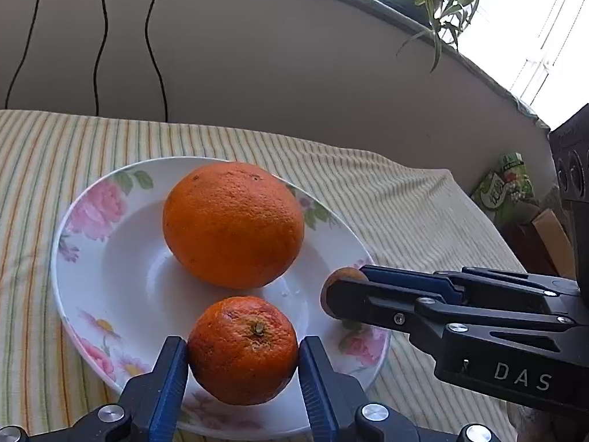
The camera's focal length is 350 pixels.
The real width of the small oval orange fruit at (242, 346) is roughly 1.4 inches.
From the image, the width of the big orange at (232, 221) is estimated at 2.6 inches.
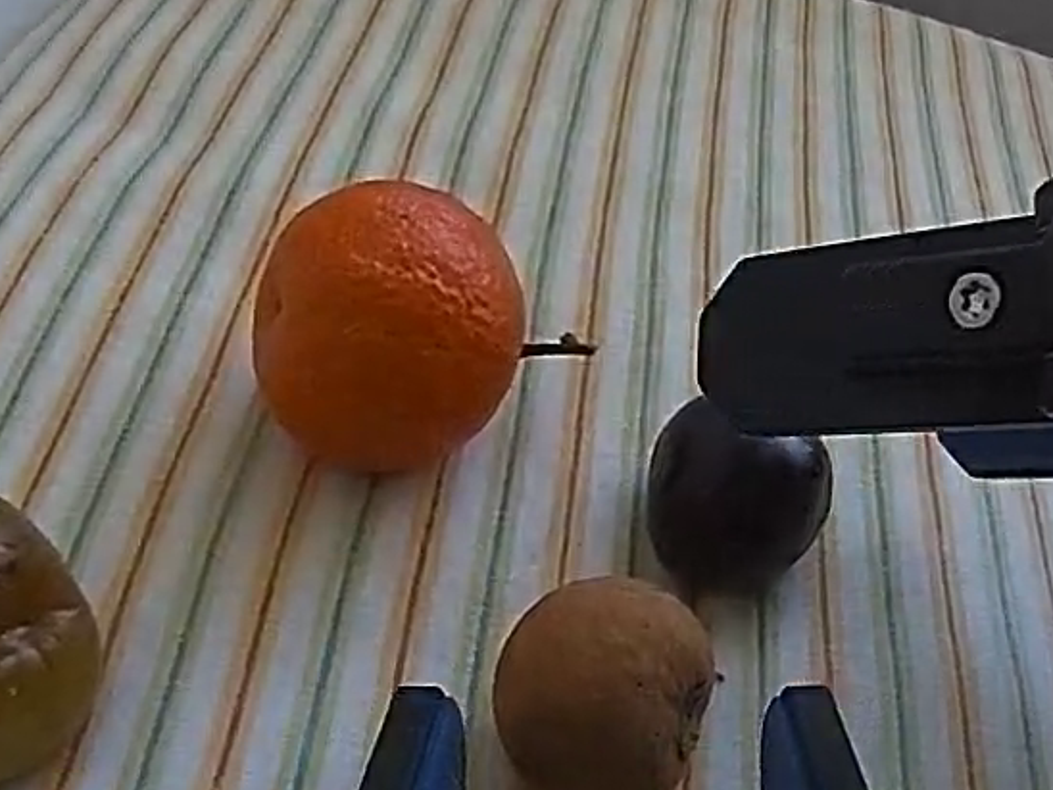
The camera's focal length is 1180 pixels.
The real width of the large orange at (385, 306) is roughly 1.3 inches.
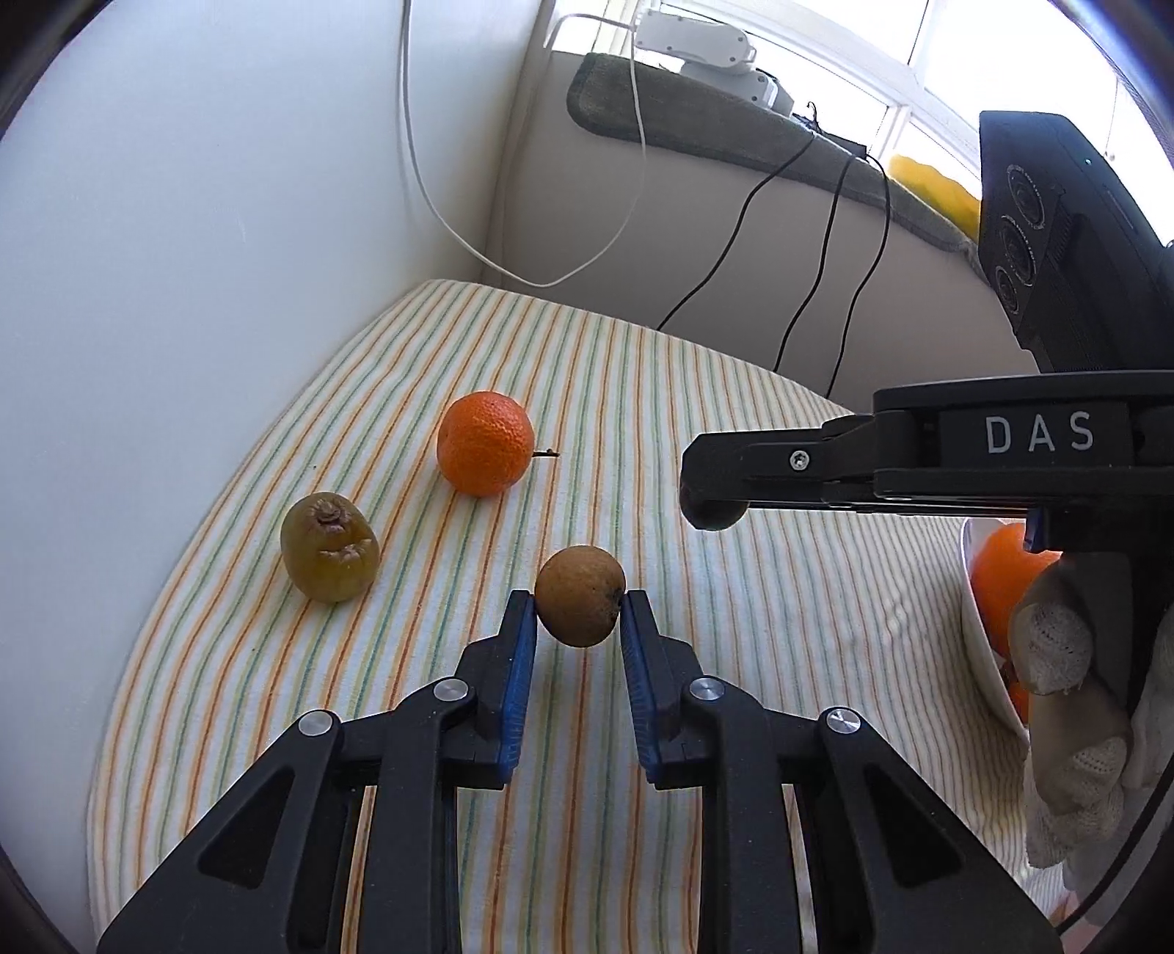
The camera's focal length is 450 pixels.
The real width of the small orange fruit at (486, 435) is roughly 1.4 inches.
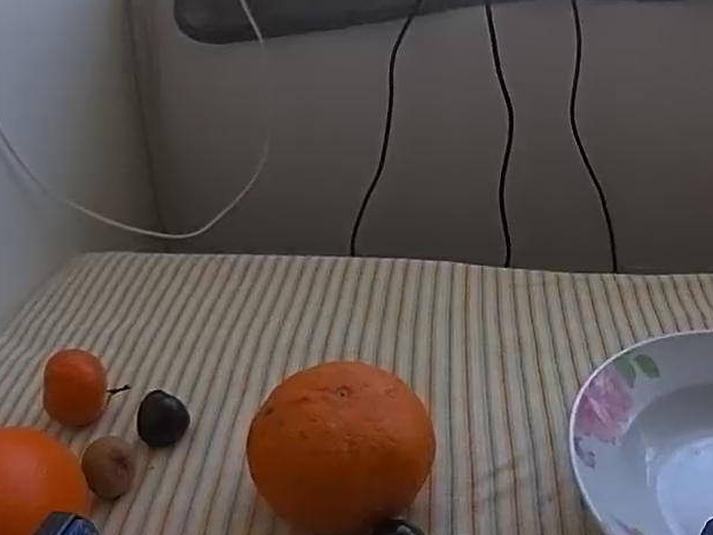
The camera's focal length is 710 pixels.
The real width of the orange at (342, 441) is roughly 2.9 inches.
